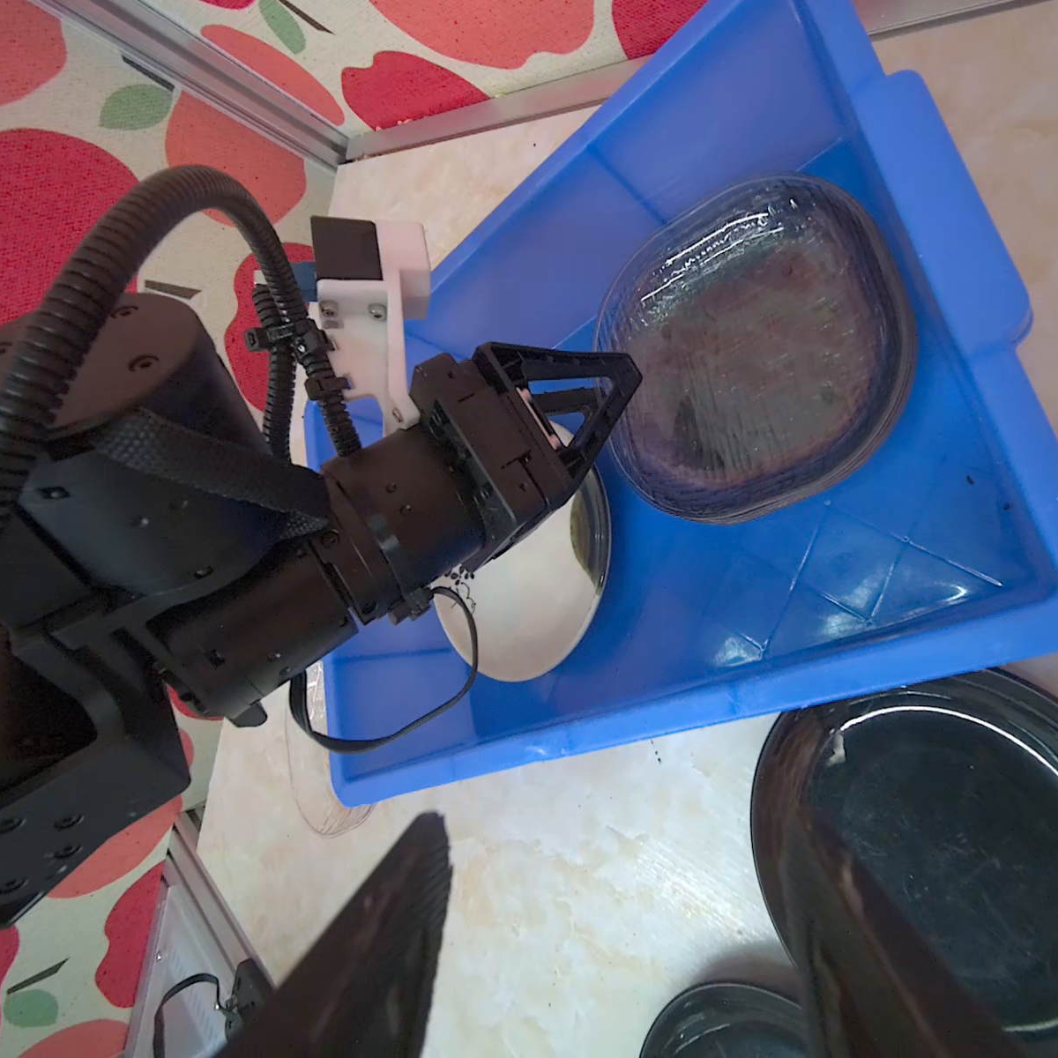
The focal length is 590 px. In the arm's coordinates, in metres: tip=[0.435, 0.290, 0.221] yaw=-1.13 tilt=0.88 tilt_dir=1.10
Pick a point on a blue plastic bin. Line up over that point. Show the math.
Blue plastic bin: at (942, 567)
Where the gripper would land: (884, 707)
Error right in the picture ≈ 0.027 m
Error up in the picture ≈ 0.054 m
Picture right, in the arm's axes = (cos(yaw), sin(yaw)) = (cos(-1.13), sin(-1.13)) = (0.427, -0.904)
Picture up, in the arm's axes = (-sin(yaw), cos(yaw)) = (0.904, 0.427)
Move = error right · picture right + error up · picture up = 0.027 · (0.427, -0.904) + 0.054 · (0.904, 0.427) = (0.060, -0.001) m
Target = tip + move = (0.435, 0.290) + (0.060, -0.001) = (0.495, 0.289) m
Length of the move = √(0.060² + (-0.001)²) = 0.060 m
Lined up already (within 0.02 m)? 0.060 ≥ 0.02, so no
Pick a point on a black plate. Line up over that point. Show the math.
Black plate: at (1002, 817)
Where the gripper would land: (884, 707)
Error right in the picture ≈ 0.038 m
Error up in the picture ≈ -0.037 m
Picture right, in the arm's axes = (cos(yaw), sin(yaw)) = (cos(-1.13), sin(-1.13)) = (0.427, -0.904)
Picture up, in the arm's axes = (-sin(yaw), cos(yaw)) = (0.904, 0.427)
Move = error right · picture right + error up · picture up = 0.038 · (0.427, -0.904) + (-0.037) · (0.904, 0.427) = (-0.017, -0.050) m
Target = tip + move = (0.435, 0.290) + (-0.017, -0.050) = (0.418, 0.240) m
Length of the move = √((-0.017)² + (-0.050)²) = 0.053 m
Lined up already (within 0.02 m)? 0.053 ≥ 0.02, so no
